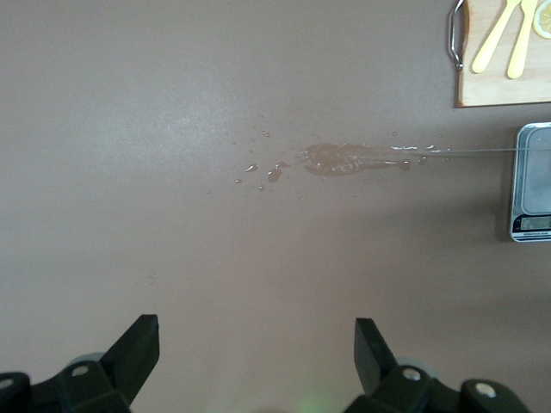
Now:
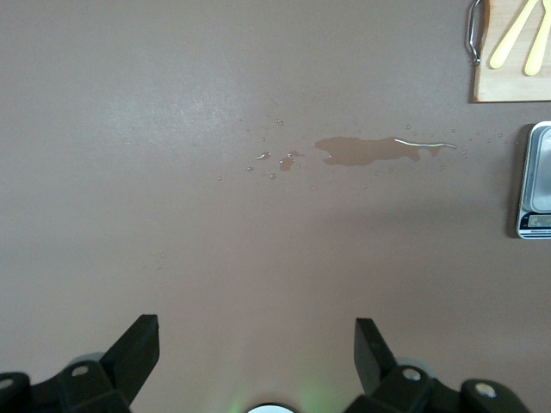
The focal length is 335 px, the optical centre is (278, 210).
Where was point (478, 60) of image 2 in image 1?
[460, 65]
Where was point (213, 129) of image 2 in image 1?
[200, 143]
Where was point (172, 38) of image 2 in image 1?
[156, 55]
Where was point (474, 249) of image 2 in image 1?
[468, 254]
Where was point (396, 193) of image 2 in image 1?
[386, 200]
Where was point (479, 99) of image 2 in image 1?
[464, 103]
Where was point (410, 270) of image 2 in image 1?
[404, 277]
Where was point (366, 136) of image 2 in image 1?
[353, 144]
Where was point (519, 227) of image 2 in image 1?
[512, 230]
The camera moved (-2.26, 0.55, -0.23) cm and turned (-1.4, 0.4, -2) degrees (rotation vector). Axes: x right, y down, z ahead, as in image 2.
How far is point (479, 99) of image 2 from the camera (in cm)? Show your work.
Same point in image 1: (464, 103)
Lens distortion: small
Corrected for the turn = (464, 103) rotated by (1.4, -0.4, 2) degrees = (466, 101)
Shift in x = 466 - 479 = -13 px
Pixels from centre = 466 - 278 = 188 px
Depth = (focal length * move right - pixels from centre * move ahead) / shift = (335 * (-2.26) - 188 * (-0.23)) / (-13) = (-757.1 - (-43.24)) / (-13) = -713.86 / (-13) = 54.9 cm
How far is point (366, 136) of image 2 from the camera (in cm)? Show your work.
Same point in image 1: (353, 144)
Lens distortion: small
Corrected for the turn = (353, 144) rotated by (1.4, -0.4, 2) degrees = (353, 138)
Shift in x = 353 - 366 = -13 px
Pixels from centre = 353 - 278 = 75 px
Depth = (focal length * move right - pixels from centre * move ahead) / shift = (335 * (-2.26) - 75 * (-0.23)) / (-13) = (-757.1 - (-17.25)) / (-13) = -739.85 / (-13) = 56.9 cm
